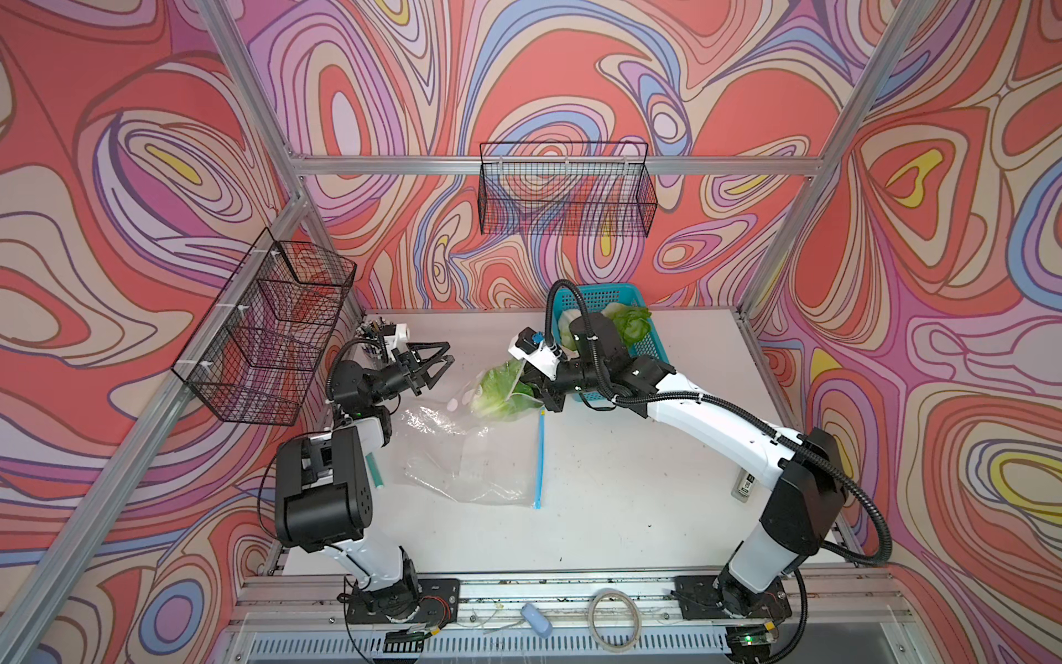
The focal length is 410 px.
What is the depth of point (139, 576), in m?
0.571
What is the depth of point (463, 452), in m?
0.926
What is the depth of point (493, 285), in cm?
119.5
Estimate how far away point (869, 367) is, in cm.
80.5
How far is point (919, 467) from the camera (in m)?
0.704
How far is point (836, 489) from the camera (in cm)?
46.9
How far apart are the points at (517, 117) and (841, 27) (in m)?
0.618
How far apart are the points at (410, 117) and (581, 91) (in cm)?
36.0
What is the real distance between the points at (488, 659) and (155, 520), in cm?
56.5
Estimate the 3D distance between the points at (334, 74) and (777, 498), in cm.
102.0
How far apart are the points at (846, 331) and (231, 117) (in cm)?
129.8
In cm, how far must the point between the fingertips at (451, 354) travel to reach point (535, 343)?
23.6
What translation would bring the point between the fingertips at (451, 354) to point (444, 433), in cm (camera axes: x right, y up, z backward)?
-4.6, -18.7, -14.7
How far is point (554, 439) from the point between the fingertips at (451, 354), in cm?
32.4
